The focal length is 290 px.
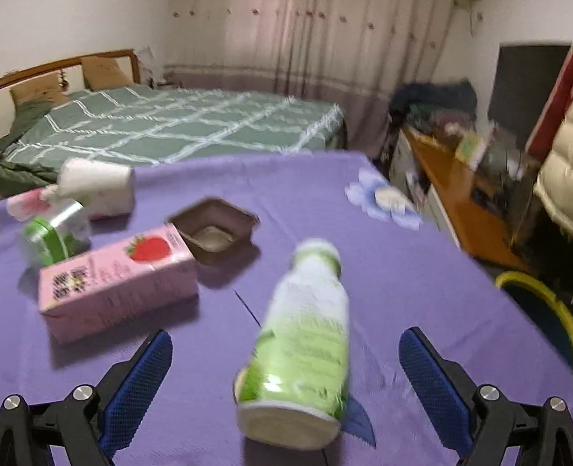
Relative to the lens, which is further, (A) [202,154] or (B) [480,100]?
(B) [480,100]

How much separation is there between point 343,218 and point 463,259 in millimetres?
162

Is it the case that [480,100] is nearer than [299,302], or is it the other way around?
[299,302]

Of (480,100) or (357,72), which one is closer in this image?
(480,100)

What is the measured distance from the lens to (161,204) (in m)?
0.318

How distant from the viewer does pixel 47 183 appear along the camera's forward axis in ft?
2.645

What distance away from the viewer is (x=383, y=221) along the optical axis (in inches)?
13.86

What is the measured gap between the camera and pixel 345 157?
1.534ft

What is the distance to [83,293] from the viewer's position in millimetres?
152

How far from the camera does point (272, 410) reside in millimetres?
104

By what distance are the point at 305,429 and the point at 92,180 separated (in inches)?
11.80

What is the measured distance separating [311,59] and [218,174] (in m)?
2.797

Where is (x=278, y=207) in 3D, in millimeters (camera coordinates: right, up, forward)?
(-10, 31, 341)

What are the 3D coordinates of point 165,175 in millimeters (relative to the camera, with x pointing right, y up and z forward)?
(-155, 76, 343)

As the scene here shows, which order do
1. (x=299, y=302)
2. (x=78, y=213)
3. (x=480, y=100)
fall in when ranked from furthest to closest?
(x=480, y=100), (x=78, y=213), (x=299, y=302)

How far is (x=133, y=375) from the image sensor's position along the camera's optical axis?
0.072m

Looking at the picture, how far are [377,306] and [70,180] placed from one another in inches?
13.19

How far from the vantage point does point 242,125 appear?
127.3cm

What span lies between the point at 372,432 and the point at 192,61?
353.3 centimetres

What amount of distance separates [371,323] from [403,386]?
0.198 feet

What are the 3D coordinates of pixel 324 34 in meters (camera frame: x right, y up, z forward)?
(0.386, 2.022, 2.388)

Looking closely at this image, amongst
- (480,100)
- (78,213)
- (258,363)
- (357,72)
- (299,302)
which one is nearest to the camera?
(258,363)

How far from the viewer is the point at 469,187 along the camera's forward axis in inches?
44.09
